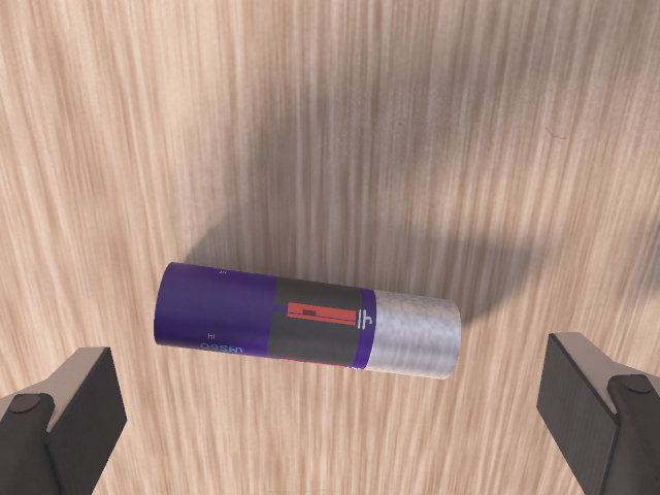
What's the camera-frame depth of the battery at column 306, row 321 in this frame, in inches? ~4.2in
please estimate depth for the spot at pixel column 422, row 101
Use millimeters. ~106mm
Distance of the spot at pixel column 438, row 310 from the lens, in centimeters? ~11.3cm
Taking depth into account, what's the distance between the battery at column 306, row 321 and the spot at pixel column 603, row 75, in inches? ~3.1in
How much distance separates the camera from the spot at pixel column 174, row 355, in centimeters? ~13.0cm
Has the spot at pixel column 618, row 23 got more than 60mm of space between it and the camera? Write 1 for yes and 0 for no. 1
